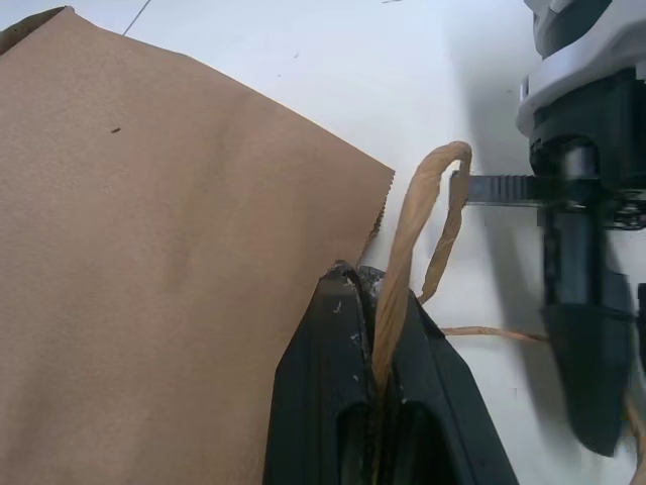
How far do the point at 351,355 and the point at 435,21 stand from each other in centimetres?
28.3

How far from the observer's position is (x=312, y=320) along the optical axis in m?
0.07

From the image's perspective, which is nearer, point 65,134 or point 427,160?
point 427,160

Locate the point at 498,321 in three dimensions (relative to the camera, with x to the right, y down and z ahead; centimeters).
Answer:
(7.2, 3.2, 16.2)

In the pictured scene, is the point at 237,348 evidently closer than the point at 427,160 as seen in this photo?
No

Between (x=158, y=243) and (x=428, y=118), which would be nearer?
(x=158, y=243)

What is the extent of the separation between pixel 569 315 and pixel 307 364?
0.328 ft

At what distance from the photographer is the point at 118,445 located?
94mm

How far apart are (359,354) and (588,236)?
0.10 meters

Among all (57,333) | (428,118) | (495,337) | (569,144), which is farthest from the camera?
(428,118)

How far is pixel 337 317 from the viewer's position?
0.07 m

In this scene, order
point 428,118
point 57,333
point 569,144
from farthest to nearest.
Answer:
point 428,118 > point 569,144 > point 57,333

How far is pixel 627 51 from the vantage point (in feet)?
0.34

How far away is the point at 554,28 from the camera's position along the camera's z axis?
13.3 centimetres

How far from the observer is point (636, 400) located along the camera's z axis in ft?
0.39

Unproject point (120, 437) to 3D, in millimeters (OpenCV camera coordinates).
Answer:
(-49, 47, 94)

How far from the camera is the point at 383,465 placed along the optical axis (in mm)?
63

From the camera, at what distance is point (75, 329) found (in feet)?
0.33

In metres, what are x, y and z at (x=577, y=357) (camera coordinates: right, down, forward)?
(0.079, 0.035, 0.121)

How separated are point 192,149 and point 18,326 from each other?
0.231 feet

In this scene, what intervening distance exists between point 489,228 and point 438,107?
0.09 meters

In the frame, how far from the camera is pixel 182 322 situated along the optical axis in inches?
4.16

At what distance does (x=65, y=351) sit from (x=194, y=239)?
43 mm
